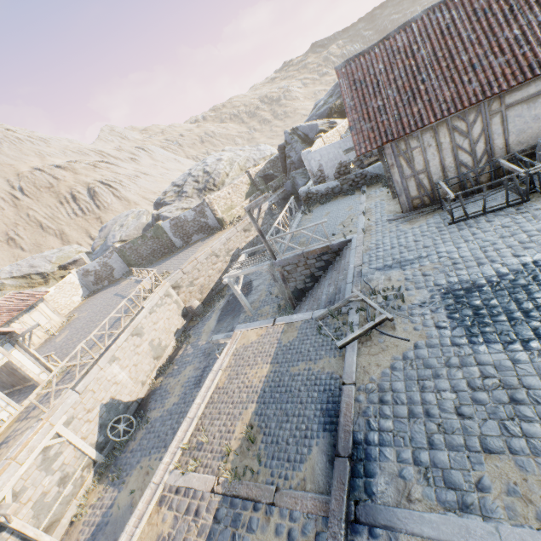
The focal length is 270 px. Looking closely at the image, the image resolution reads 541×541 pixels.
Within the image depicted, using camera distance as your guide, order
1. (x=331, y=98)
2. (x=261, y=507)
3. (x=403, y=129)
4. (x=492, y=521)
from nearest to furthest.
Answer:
(x=492, y=521), (x=261, y=507), (x=403, y=129), (x=331, y=98)

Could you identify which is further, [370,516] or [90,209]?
[90,209]

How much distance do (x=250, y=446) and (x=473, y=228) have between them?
861 centimetres

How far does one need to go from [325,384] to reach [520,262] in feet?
17.7

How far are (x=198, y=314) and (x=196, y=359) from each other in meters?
5.01

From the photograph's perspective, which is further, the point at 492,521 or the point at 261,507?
the point at 261,507

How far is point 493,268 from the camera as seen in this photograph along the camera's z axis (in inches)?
261

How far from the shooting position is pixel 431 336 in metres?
5.90

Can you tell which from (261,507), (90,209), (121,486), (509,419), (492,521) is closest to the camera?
(492,521)

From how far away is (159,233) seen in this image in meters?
27.8

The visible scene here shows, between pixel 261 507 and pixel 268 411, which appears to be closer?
pixel 261 507

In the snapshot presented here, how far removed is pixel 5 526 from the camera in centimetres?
905

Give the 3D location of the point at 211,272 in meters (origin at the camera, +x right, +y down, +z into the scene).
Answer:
(-4.80, 0.13, 22.18)

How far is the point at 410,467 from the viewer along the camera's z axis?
13.8 feet

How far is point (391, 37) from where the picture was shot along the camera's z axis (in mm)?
10233

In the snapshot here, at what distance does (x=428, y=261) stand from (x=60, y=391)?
16.5 m

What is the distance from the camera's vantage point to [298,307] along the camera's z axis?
14484 mm

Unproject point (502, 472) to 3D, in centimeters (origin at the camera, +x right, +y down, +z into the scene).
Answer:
(313, 273, 370)

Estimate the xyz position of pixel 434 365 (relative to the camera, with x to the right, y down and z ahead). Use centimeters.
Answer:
(320, 186, 535)

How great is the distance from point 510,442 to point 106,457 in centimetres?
1501

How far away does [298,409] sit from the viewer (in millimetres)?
6016

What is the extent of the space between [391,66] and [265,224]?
1670 cm

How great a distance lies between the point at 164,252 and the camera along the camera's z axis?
28.9 meters
